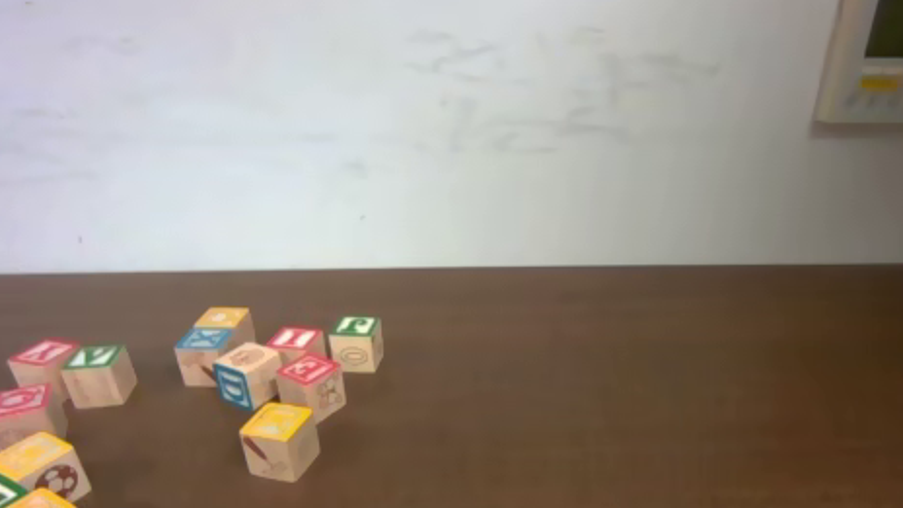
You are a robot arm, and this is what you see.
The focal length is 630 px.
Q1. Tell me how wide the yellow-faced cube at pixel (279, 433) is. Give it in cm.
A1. My estimate is 4.1 centimetres.

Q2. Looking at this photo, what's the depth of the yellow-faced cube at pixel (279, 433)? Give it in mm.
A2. I'd estimate 349 millimetres.

